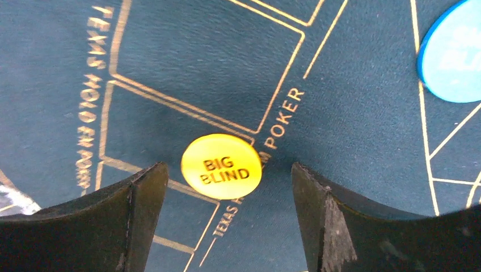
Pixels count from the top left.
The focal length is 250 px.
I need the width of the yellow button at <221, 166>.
2 in

